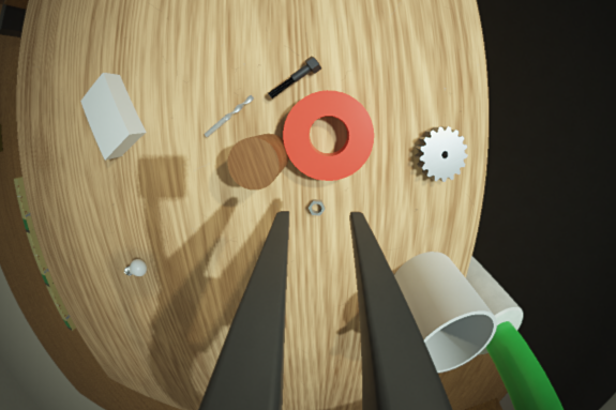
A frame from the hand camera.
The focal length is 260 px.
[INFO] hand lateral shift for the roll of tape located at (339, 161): right by 2 cm
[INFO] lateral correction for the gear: right
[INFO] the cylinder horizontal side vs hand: left
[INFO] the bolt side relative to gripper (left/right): left
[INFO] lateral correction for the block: left
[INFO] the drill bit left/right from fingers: left by 7 cm
